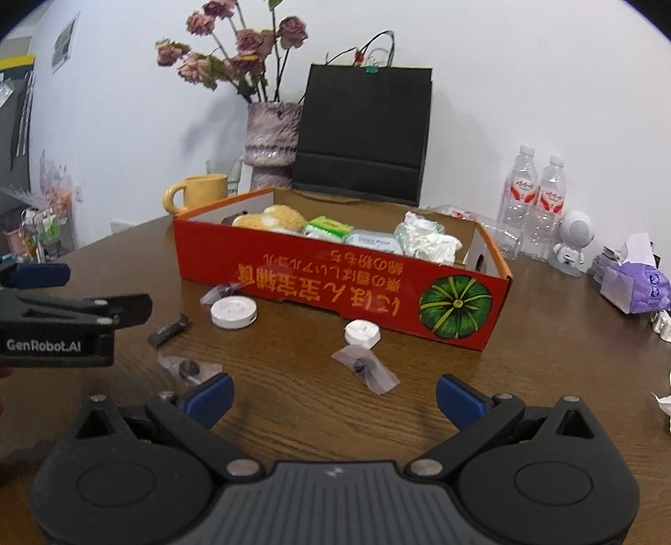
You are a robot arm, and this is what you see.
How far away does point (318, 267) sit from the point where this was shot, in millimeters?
263 millimeters
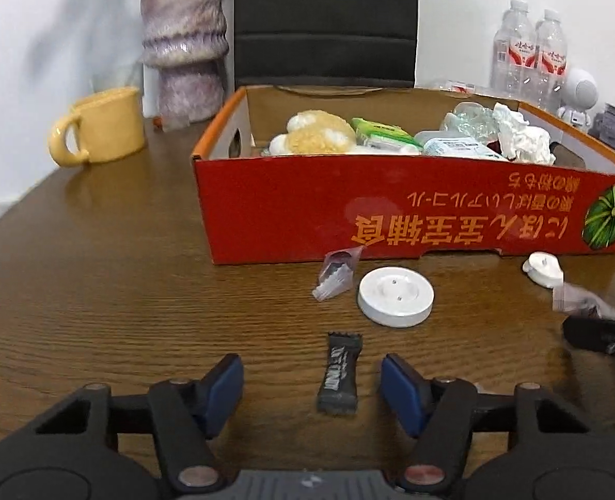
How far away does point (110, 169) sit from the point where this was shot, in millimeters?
409 millimeters
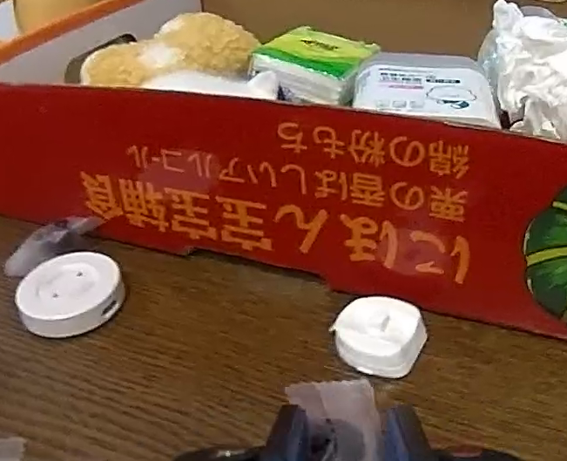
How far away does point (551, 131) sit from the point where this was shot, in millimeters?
251 millimeters
